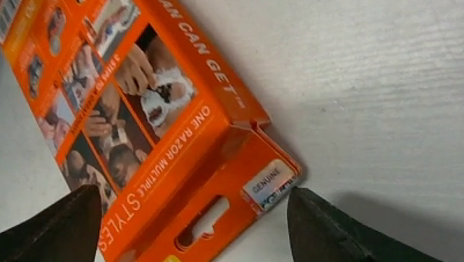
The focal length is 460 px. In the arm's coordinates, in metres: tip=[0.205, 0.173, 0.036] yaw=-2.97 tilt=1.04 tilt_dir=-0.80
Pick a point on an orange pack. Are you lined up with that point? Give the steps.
Orange pack: pixel (146, 117)
Spot straight below the gripper: (243, 178)
Offset right in the picture ~ -0.038 m
Offset up in the picture ~ 0.022 m
Picture right, in the arm's axes = (cos(yaw), sin(yaw)) = (cos(-2.97), sin(-2.97)) = (-0.985, -0.171)
Picture up, in the arm's axes = (-sin(yaw), cos(yaw)) = (0.171, -0.985)
Move = offset right * picture right + offset up * picture up = -0.038 * (-0.985, -0.171) + 0.022 * (0.171, -0.985) = (0.041, -0.015) m
New position = tip + move = (0.205, 0.173) + (0.041, -0.015) = (0.246, 0.158) m
Length of the move = sqrt(0.041**2 + (-0.015)**2) = 0.044 m
Lined up (within 0.02 m)? 0.044 >= 0.02, so no
